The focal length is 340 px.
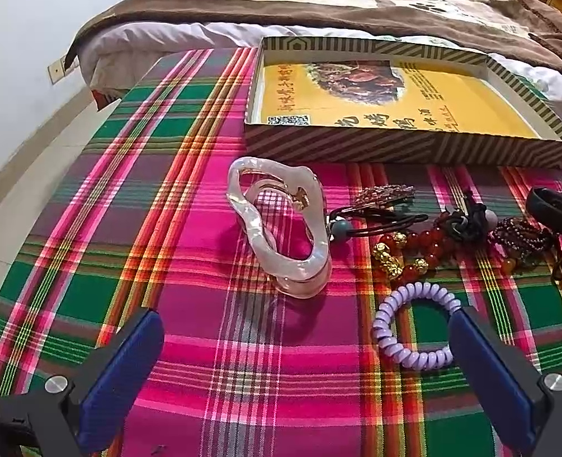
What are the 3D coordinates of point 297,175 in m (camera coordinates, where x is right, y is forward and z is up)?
(0.009, 0.187, 0.029)

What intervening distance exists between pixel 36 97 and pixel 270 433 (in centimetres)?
155.4

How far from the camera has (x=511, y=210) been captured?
8.88 inches

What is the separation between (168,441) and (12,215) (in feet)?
4.063

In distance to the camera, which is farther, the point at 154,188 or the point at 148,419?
the point at 154,188

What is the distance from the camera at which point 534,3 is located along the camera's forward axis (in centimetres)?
108.8

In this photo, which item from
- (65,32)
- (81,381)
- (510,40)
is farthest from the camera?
(65,32)

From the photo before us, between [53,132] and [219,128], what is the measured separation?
1.389 meters

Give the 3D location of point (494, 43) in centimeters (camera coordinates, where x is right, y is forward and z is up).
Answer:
(60.3, 73.9, 52.7)

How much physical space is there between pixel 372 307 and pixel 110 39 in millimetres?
835

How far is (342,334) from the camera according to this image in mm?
170

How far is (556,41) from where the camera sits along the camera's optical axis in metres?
0.809

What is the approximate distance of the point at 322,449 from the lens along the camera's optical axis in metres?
0.130

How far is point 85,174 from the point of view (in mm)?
264

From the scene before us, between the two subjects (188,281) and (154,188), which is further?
(154,188)

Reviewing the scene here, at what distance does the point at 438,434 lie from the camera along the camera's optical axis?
12.8 centimetres

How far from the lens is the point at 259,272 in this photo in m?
0.198

